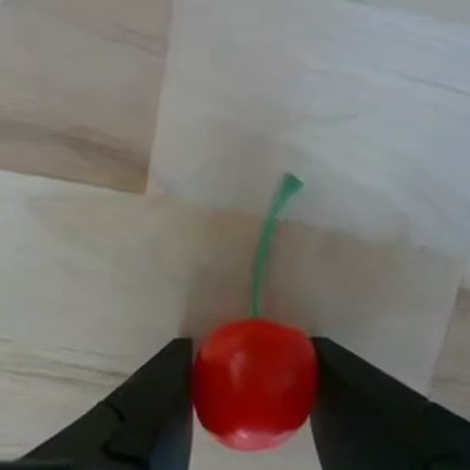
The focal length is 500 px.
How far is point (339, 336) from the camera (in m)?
0.109
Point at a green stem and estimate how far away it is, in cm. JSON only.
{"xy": [290, 187], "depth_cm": 10.2}
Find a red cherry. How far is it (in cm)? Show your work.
Position in the image: (256, 375)
Endpoints: (255, 319), (255, 449)
Span in the image = 449 - 319 = 130 px
Actual span ~ 2.4 cm
Depth = focal length * actual span / span in the image = 500 * 2.4 / 130 = 9.2 cm
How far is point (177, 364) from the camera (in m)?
0.089
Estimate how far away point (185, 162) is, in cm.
10.2
